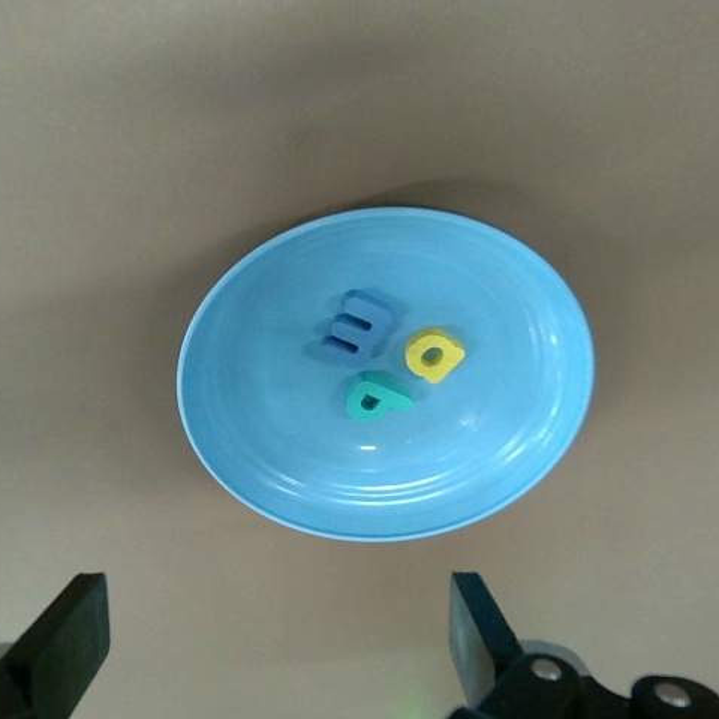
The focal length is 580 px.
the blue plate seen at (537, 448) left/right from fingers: right 12.4 centimeters
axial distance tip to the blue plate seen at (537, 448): 13.8 centimeters
